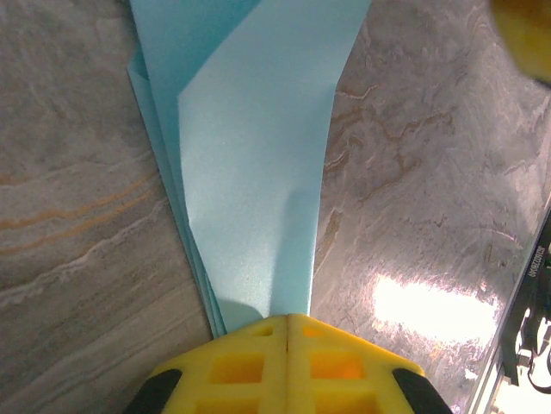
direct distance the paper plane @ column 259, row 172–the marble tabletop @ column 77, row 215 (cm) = 4.1
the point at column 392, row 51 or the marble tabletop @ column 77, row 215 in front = marble tabletop @ column 77, row 215
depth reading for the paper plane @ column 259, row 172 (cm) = 8.4
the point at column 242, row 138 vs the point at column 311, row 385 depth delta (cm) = 2.1
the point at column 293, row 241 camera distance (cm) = 9.5
